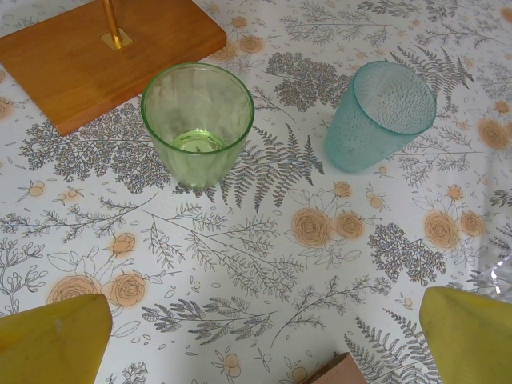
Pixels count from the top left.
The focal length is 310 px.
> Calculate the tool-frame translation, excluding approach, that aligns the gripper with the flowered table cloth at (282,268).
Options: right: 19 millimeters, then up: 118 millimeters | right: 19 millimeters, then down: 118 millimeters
right: 19 millimeters, then down: 118 millimeters
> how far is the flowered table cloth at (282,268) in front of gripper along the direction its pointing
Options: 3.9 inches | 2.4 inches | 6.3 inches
6.3 inches
